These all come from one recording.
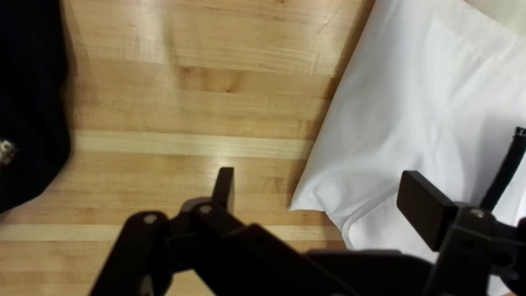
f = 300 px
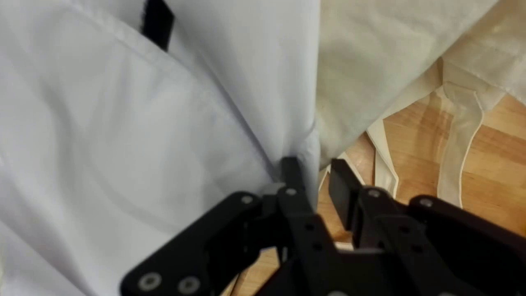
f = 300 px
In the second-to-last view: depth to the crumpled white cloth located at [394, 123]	0.288 m.
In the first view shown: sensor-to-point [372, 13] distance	0.288 m.
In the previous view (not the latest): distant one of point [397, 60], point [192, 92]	Point [192, 92].
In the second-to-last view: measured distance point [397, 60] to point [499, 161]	0.136 m.
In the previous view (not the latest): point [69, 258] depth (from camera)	0.394 m.
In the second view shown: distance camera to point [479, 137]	0.314 m.
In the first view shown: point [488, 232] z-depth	0.103 m.
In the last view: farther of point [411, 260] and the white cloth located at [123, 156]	The white cloth located at [123, 156].
